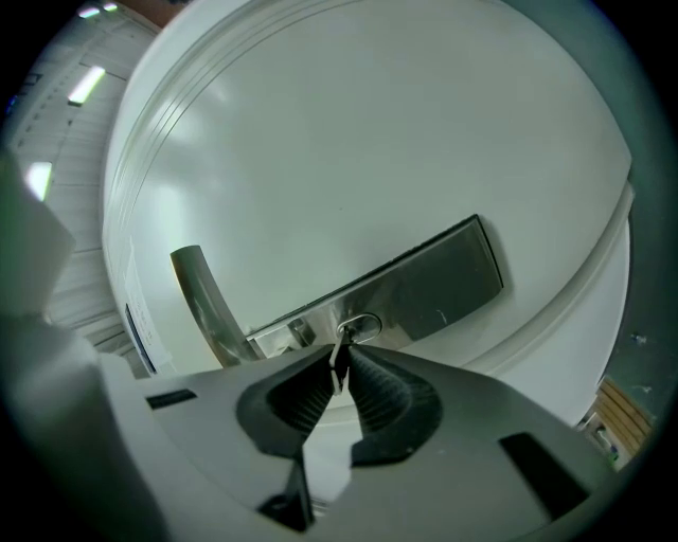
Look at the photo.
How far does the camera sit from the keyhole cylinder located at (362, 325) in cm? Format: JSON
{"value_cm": 13.4}

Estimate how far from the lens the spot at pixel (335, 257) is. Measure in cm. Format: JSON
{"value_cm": 14.1}

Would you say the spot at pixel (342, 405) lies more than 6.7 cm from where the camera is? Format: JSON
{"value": true}

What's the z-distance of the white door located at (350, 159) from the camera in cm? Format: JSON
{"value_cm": 12.7}

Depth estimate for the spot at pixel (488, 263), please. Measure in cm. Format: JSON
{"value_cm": 10.9}

